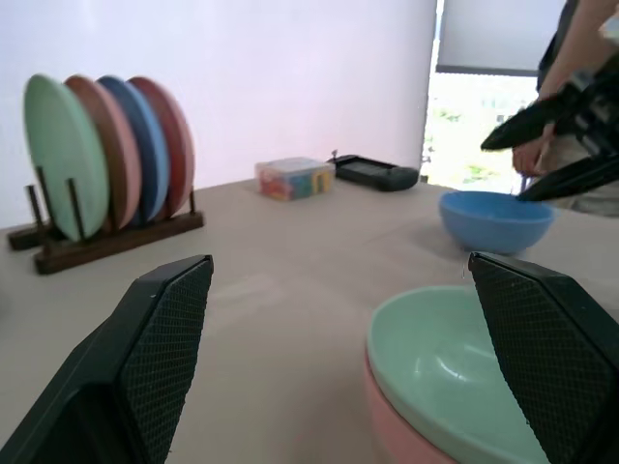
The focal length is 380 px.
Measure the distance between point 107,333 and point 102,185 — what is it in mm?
441

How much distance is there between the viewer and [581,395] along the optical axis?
2.45 inches

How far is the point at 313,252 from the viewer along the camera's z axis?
48.3cm

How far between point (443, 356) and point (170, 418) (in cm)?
23.1

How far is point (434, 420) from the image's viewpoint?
15.3cm

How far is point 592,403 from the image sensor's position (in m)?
0.061

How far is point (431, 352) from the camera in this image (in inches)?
10.40

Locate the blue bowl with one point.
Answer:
(494,218)

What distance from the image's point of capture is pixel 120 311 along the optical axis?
6.8 cm

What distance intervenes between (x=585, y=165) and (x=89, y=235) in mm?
507

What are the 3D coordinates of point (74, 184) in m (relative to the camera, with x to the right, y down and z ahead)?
(-0.281, -0.060, 0.452)

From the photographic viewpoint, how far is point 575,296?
70 millimetres

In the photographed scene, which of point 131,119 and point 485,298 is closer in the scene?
point 485,298

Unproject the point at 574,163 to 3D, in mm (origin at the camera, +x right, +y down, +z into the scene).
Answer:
(189, -50, 270)

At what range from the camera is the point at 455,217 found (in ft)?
1.478

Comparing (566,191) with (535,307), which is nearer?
(535,307)

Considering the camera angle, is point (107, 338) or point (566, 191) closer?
point (107, 338)

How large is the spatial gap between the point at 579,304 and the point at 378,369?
136 mm

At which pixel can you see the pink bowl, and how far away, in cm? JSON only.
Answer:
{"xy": [397, 426], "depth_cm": 17.4}
